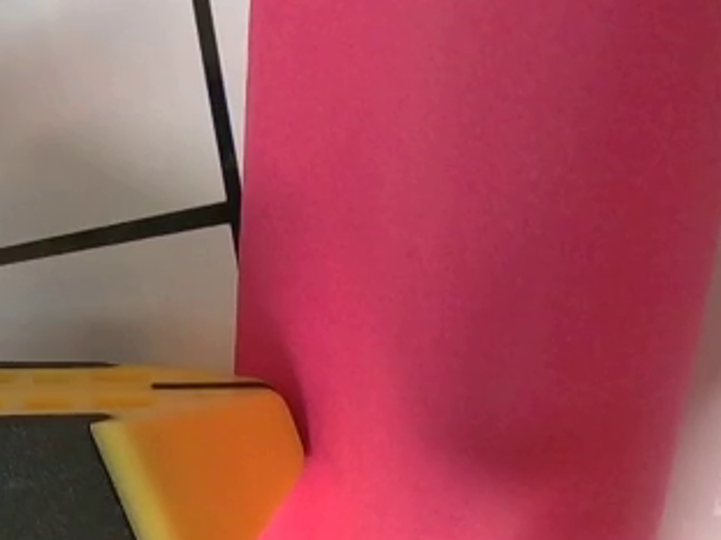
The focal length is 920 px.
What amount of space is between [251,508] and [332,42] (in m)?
0.075

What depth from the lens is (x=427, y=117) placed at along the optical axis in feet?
0.427

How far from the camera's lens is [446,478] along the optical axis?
0.443 ft

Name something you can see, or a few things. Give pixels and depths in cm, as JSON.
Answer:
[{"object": "paper", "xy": [504, 265], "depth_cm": 12.4}]

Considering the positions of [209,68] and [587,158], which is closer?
[587,158]

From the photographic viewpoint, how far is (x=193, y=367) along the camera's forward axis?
6.86 inches

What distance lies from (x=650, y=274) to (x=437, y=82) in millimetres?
38

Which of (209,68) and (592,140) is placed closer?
(592,140)

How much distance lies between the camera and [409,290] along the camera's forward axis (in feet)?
0.446

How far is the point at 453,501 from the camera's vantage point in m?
0.135

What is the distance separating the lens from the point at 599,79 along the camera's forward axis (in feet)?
0.372

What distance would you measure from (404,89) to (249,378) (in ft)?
0.197

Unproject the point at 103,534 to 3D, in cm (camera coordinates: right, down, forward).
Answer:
(-3.7, 3.8, 12.6)

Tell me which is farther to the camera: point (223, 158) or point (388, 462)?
point (223, 158)

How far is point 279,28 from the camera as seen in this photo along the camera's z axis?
0.498 feet

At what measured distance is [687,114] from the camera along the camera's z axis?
0.113m

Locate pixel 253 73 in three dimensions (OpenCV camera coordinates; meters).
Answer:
(-0.018, -0.033, 0.156)

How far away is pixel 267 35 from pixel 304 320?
0.157ft
